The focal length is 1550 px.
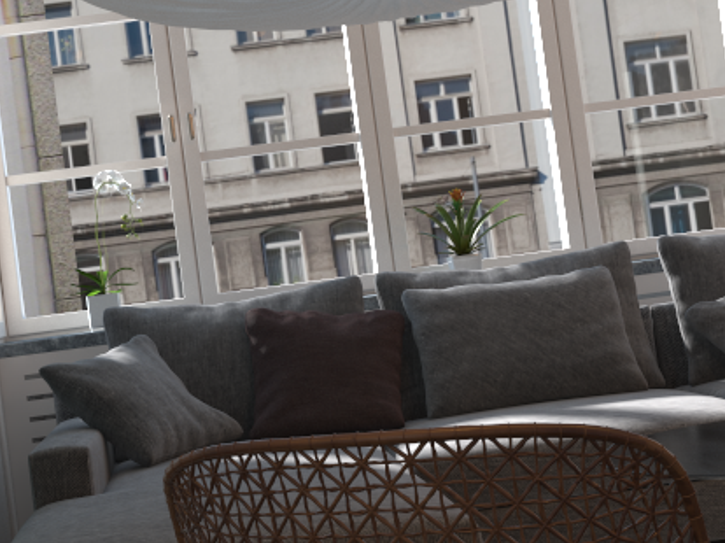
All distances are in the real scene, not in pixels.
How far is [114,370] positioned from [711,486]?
1.65 meters

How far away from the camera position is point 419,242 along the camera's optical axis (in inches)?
2342

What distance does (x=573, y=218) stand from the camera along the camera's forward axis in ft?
18.3

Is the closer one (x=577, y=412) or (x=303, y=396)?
(x=577, y=412)

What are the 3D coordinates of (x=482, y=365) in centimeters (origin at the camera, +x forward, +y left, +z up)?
(463, -35, -28)

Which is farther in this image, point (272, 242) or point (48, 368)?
point (272, 242)

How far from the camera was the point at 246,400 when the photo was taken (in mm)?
4678

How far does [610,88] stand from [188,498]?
2147 inches

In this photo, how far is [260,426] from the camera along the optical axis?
4537 millimetres

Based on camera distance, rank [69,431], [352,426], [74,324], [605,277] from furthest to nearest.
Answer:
[74,324], [605,277], [352,426], [69,431]

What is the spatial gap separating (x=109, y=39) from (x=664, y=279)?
5861 centimetres

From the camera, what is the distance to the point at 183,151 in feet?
17.8

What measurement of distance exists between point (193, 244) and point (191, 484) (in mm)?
3575

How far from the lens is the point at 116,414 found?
4279 millimetres

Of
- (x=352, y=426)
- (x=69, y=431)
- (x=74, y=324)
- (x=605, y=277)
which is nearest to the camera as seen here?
(x=69, y=431)

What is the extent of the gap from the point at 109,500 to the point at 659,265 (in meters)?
2.36

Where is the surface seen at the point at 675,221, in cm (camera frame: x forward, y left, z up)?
(5457, -1078, 174)

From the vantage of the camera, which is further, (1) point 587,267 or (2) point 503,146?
(2) point 503,146

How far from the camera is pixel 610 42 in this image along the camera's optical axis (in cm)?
5527

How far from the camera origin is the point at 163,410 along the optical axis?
4360 millimetres

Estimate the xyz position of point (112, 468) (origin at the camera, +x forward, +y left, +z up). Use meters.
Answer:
(4.57, 0.74, -0.58)

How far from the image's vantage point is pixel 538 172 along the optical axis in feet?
191

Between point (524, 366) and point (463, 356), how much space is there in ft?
0.60
